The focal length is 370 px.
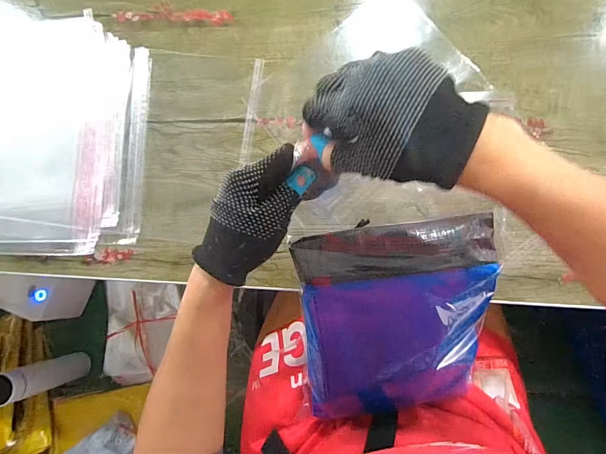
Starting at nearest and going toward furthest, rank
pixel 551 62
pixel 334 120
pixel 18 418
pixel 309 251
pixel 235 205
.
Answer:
1. pixel 334 120
2. pixel 235 205
3. pixel 309 251
4. pixel 551 62
5. pixel 18 418

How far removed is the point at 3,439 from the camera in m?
0.727

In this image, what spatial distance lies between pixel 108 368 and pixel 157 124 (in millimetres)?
634

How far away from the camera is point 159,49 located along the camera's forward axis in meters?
0.524

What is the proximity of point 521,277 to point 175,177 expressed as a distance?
0.443m

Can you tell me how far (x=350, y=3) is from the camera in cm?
50.5

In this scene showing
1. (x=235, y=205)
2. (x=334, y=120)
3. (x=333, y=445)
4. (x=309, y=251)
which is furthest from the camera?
(x=333, y=445)

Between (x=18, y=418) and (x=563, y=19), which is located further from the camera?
(x=18, y=418)

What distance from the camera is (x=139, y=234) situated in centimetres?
47.7

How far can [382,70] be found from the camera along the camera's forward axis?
241mm

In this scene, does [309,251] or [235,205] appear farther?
[309,251]

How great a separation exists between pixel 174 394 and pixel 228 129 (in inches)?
12.96

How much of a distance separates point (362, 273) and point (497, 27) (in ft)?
1.240

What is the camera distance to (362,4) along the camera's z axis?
50.3 centimetres

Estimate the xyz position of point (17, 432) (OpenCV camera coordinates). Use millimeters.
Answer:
(-583, 421, 745)

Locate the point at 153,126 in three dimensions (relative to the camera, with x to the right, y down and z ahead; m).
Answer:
(-0.201, -0.135, 0.504)

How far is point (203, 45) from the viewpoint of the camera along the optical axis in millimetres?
520

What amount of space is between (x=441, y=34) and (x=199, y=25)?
12.78 inches

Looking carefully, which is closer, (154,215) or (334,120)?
(334,120)

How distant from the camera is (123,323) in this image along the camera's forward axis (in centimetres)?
89.9

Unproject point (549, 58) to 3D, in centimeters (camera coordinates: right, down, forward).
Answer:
(31.3, -21.2, 47.2)

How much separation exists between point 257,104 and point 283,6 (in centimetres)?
14.5

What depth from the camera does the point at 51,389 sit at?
827 mm
